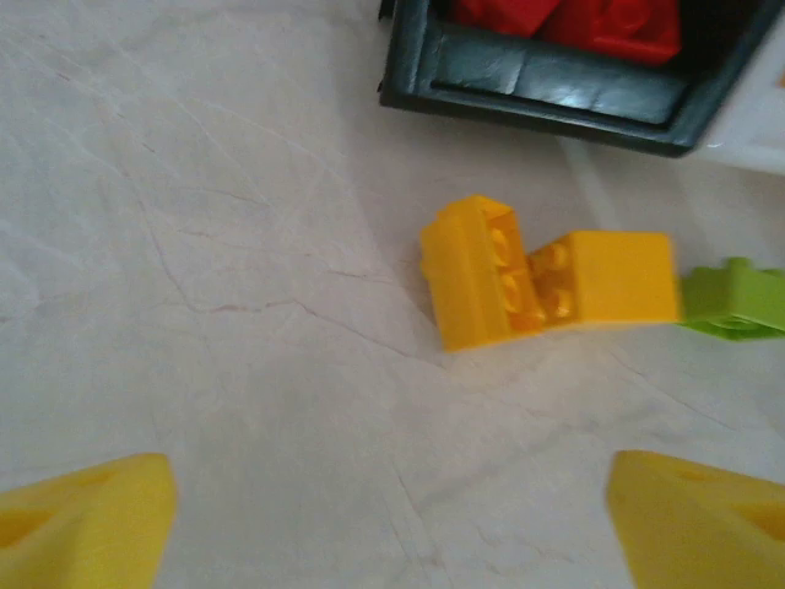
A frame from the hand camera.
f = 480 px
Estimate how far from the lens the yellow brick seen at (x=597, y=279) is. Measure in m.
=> ~0.16 m
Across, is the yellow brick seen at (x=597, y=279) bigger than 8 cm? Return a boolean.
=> false
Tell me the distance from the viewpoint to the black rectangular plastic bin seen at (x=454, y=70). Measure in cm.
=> ~16 cm
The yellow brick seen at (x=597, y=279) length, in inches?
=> ~2 in
